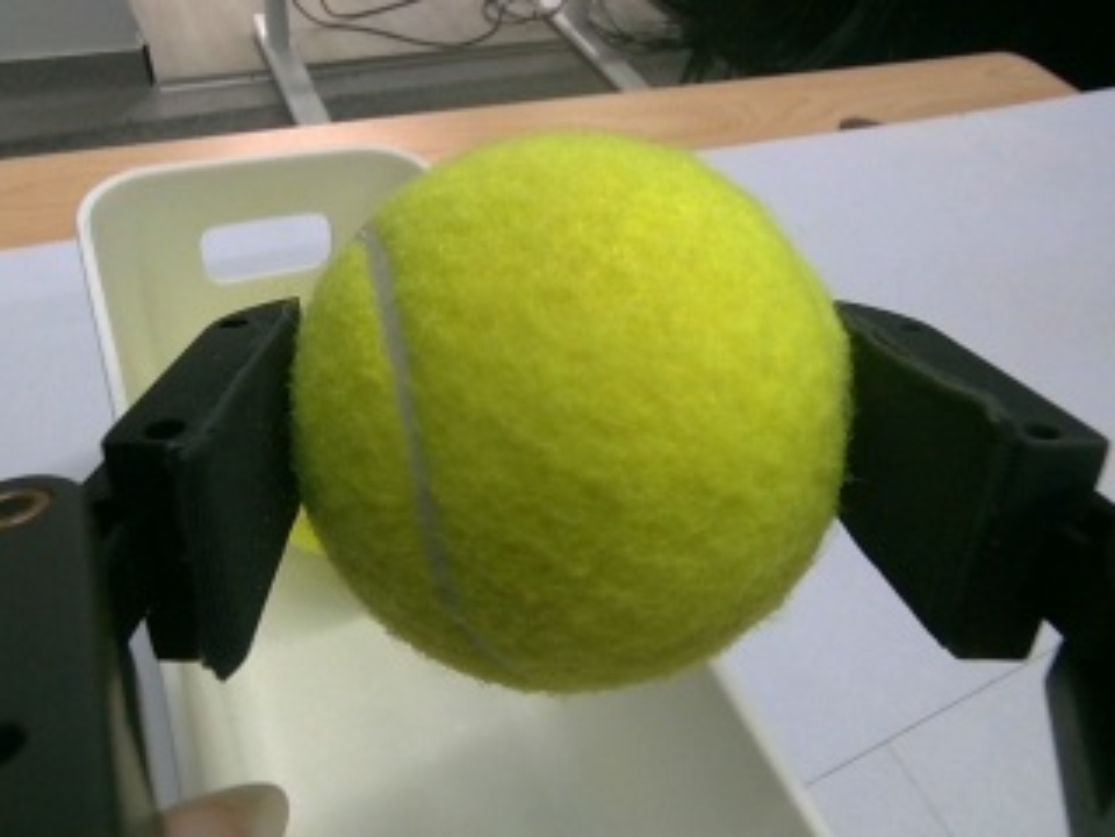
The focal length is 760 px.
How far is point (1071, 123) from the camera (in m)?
0.543
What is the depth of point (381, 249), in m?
0.070
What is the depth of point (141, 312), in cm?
23.0
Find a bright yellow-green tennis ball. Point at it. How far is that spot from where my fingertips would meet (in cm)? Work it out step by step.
Where the fingertips would meet: at (545, 385), depth ≈ 10.8 cm
Bright yellow-green tennis ball: at (569, 374), depth ≈ 6.1 cm
Forward = object depth - fingertip depth = 6.1 - 10.8 = -4.7 cm
Right of the fingertips ≈ 0.0 cm
Down from the fingertips ≈ 0.1 cm
Distance = √(forward² + right² + down²) = √((-4.7)² + 0.0² + 0.1²) = 4.7 cm
